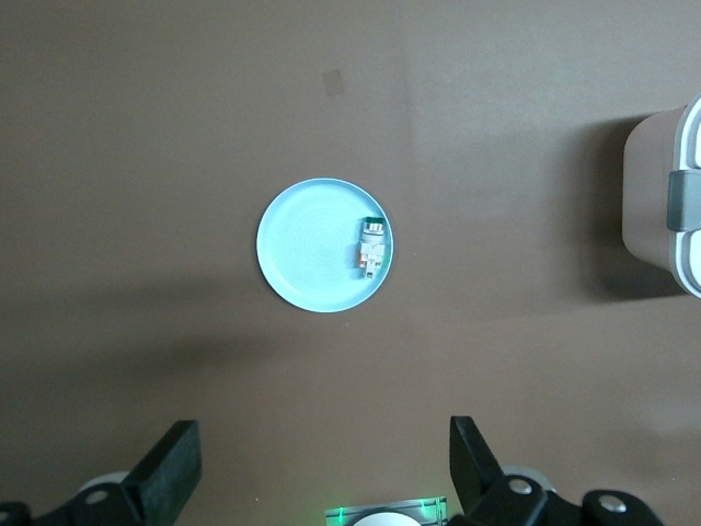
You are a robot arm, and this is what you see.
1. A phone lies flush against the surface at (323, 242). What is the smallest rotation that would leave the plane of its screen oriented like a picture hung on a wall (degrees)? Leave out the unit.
89
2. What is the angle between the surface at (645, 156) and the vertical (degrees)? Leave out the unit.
12
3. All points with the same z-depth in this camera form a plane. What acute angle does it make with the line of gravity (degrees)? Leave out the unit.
79
